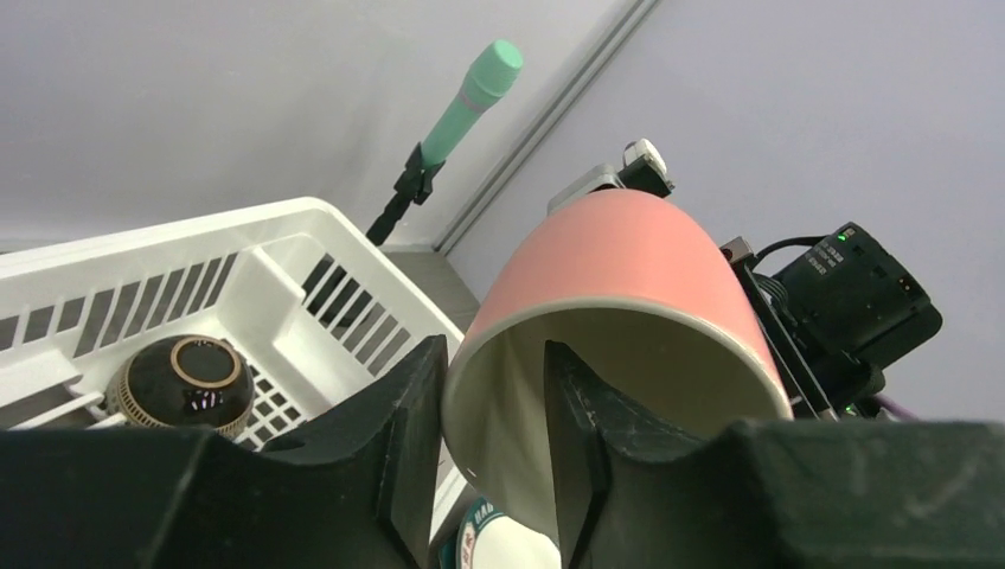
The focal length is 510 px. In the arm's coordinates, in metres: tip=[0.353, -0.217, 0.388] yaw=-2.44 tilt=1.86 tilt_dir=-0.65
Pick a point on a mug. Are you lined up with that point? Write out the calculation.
Mug: at (615, 285)
Where the gripper would land if lowered vertically: (491, 348)
Offset right in the image ~ 0.000 m
Offset up in the image ~ -0.028 m (as if seen from straight overhead; perspective puts the point's pixel above the landing spot)
Image right, in the arm's axes = (cos(yaw), sin(yaw)) = (cos(-2.44), sin(-2.44)) = (-0.764, -0.645)
Image up, in the arm's axes = (-sin(yaw), cos(yaw)) = (0.645, -0.764)
Move = offset right * image right + offset up * image up = 0.000 * (-0.764, -0.645) + (-0.028) * (0.645, -0.764) = (-0.018, 0.021) m
Goal = tip + move = (0.353, -0.217) + (-0.018, 0.021) = (0.335, -0.196) m
Distance to move = sqrt((-0.018)**2 + 0.021**2) = 0.028 m
Lined up (within 0.02 m)? 0.028 >= 0.02, so no
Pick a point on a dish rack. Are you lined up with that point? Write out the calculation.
Dish rack: at (253, 277)
Where the gripper would land if lowered vertically: (491, 348)
Offset right in the image ~ -0.104 m
Offset up in the image ~ 0.313 m
Image right, in the arm's axes = (cos(yaw), sin(yaw)) = (cos(-2.44), sin(-2.44)) = (-0.764, -0.645)
Image up, in the arm's axes = (-sin(yaw), cos(yaw)) = (0.645, -0.764)
Move = offset right * image right + offset up * image up = -0.104 * (-0.764, -0.645) + 0.313 * (0.645, -0.764) = (0.281, -0.172) m
Goal = tip + move = (0.353, -0.217) + (0.281, -0.172) = (0.634, -0.389) m
Distance to move = sqrt(0.281**2 + (-0.172)**2) = 0.329 m
Lined up (within 0.02 m)? 0.329 >= 0.02, so no
